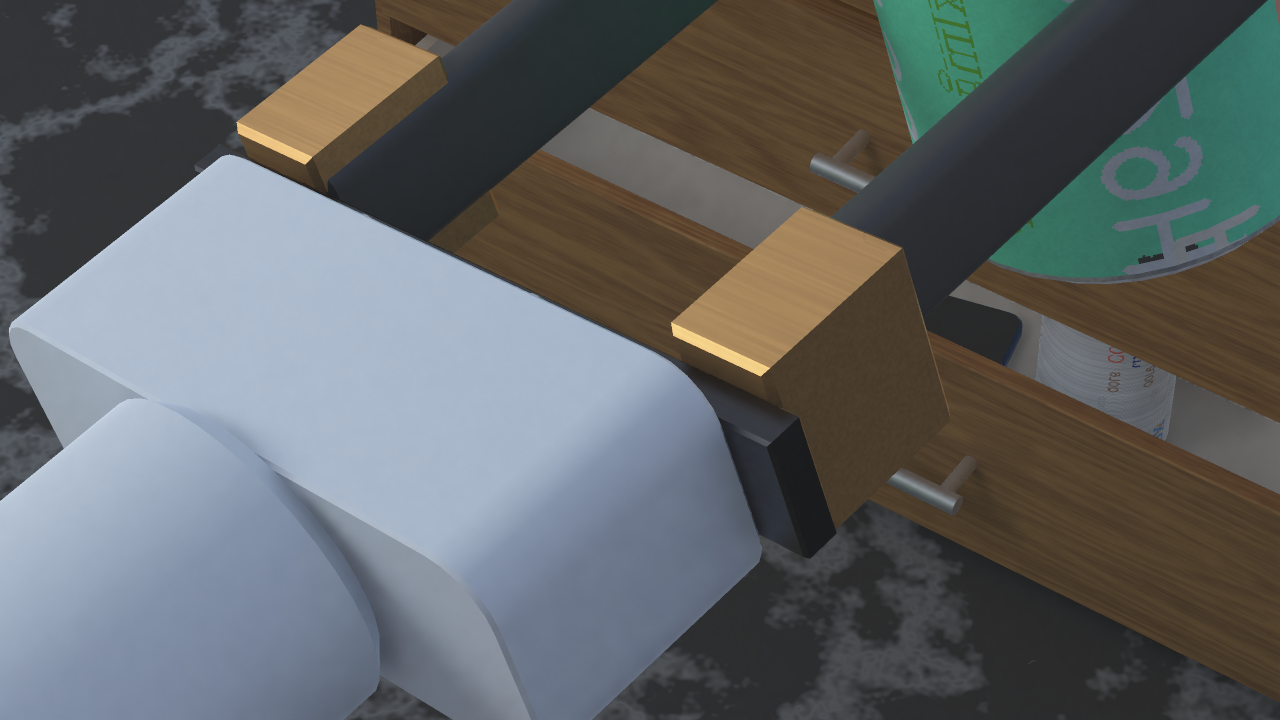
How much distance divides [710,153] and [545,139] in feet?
4.217

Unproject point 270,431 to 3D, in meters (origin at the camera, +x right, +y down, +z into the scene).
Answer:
(-0.046, 0.009, 0.419)

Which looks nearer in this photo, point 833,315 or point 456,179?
point 833,315

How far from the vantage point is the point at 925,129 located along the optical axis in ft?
1.690

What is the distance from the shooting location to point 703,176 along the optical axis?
198.9 cm

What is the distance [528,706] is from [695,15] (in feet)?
0.469

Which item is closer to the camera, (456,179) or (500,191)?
(456,179)

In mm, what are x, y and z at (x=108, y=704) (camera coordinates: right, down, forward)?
(-62, 40, 397)

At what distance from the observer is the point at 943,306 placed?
189.9cm

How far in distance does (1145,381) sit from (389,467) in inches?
54.89

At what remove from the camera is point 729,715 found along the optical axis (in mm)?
1725

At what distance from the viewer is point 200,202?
0.459 metres

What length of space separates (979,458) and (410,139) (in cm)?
127.7

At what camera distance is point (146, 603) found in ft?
1.316

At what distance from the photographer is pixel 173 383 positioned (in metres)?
0.431

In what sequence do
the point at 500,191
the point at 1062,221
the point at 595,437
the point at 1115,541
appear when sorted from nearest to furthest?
the point at 595,437 → the point at 1062,221 → the point at 1115,541 → the point at 500,191

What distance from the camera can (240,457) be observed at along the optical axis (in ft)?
1.350

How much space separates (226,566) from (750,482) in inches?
2.54

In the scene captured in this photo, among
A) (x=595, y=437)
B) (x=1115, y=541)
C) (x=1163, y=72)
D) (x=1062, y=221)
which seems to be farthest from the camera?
(x=1115, y=541)

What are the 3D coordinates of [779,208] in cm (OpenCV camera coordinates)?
(8.1, -8.8, 196.9)

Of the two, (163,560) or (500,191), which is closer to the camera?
(163,560)

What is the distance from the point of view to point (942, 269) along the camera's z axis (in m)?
0.443

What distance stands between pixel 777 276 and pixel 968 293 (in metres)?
1.507
